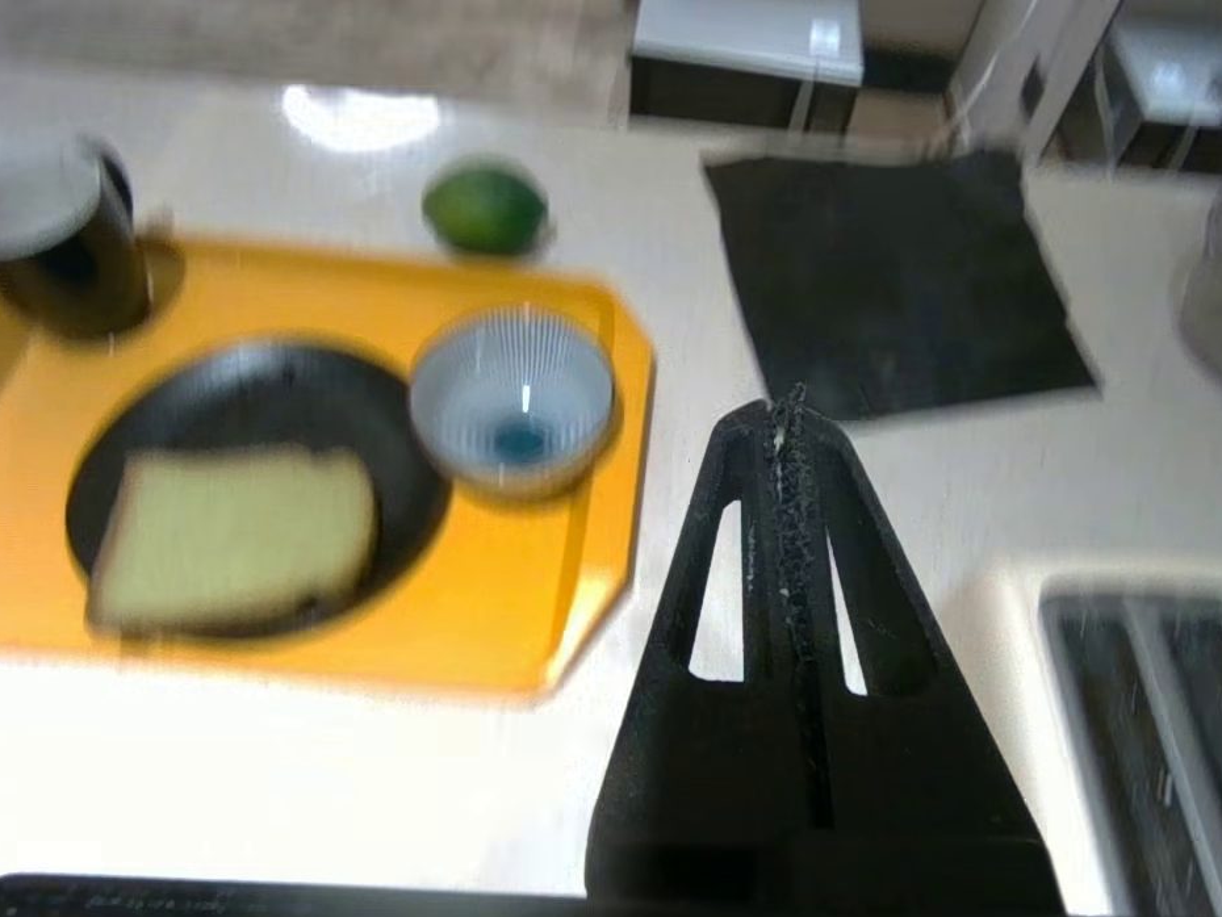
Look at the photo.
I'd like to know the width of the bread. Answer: About 136 mm, judging by the image.
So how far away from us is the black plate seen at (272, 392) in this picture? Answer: The camera is 514 mm from the black plate seen at (272, 392).
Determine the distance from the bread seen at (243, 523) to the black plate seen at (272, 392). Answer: Best guess: 99 mm.
